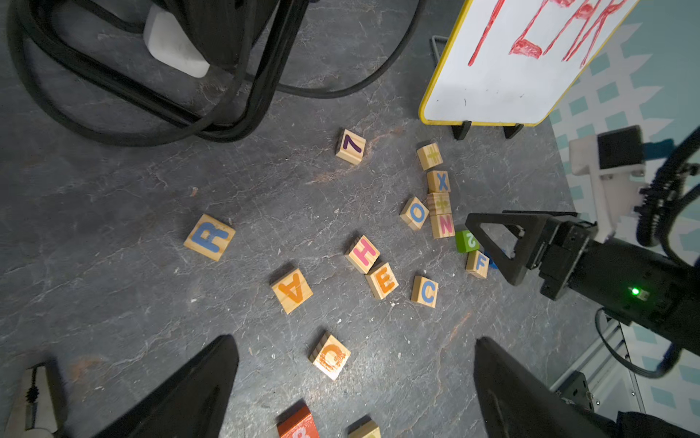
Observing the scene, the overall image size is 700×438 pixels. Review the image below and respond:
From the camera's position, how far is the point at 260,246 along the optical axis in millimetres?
242

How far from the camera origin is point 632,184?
205 mm

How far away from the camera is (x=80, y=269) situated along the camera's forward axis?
18.3 centimetres

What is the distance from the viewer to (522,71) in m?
0.36

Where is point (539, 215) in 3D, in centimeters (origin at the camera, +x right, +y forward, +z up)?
(17.6, 23.0, -0.2)

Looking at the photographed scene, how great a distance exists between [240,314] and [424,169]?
0.936ft

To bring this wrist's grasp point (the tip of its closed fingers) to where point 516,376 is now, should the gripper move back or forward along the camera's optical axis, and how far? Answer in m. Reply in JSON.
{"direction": "back", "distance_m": 0.021}

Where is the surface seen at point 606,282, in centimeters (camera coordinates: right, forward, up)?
(22.1, 21.2, -5.7)

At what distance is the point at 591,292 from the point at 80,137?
1.490 ft

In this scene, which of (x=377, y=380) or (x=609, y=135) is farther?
(x=377, y=380)

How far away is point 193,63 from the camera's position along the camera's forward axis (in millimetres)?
221

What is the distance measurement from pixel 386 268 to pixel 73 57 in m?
0.33

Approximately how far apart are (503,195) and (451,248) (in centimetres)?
16.6

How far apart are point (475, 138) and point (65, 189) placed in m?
0.51

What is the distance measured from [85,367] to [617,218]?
0.44 m

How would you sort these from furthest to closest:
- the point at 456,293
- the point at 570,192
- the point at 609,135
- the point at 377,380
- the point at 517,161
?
the point at 570,192 > the point at 517,161 > the point at 456,293 > the point at 377,380 > the point at 609,135

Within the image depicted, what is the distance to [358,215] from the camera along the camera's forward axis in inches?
11.71

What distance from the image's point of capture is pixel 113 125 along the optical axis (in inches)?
8.10

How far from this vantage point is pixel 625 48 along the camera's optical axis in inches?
18.92

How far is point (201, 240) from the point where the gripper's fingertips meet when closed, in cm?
17.4

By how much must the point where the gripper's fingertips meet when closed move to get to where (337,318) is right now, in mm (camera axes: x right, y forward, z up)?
(-17, 169, -56)

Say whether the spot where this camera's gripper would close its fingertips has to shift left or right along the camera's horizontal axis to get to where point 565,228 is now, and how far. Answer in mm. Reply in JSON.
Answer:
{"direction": "right", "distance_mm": 196}

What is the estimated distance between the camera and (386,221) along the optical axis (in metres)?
0.31

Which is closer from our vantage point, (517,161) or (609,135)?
(609,135)

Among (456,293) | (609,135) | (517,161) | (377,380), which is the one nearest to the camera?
(609,135)

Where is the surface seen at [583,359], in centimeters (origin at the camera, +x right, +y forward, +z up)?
(44.0, 46.4, -26.1)

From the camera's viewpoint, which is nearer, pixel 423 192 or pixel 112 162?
pixel 112 162
